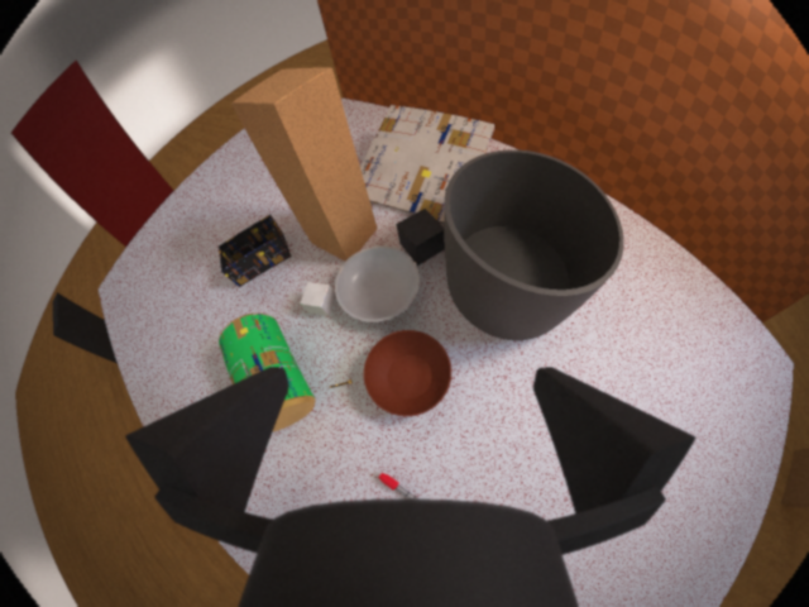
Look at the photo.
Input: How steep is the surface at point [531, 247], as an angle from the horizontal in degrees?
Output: 0
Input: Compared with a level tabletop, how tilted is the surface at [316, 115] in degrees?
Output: 90
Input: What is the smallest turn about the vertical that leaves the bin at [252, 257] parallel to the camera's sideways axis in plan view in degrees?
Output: 28
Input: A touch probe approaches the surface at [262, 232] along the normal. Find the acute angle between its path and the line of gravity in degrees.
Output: 90
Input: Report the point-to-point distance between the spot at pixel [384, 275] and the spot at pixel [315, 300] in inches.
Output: 3.5
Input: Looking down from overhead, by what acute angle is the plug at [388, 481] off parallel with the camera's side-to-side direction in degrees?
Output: 36
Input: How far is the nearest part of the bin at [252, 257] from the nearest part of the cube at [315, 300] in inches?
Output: 2.9
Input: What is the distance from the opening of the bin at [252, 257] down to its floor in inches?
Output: 1.6
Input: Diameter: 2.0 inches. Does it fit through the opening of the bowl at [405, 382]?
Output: yes
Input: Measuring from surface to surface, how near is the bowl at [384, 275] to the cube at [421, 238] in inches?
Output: 0.3
